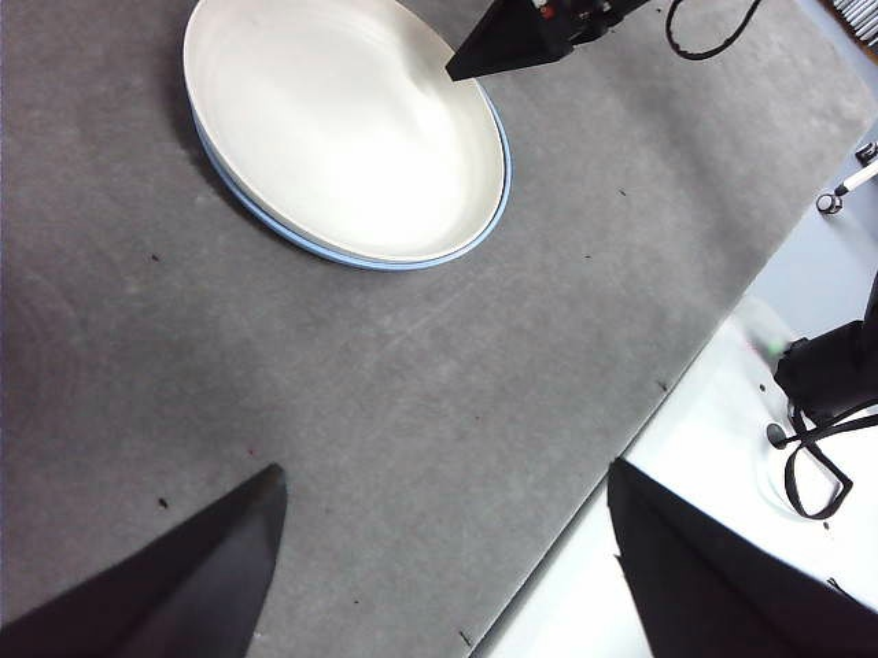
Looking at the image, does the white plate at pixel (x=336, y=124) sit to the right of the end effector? No.
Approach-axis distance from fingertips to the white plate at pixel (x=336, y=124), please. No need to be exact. About 31 cm.
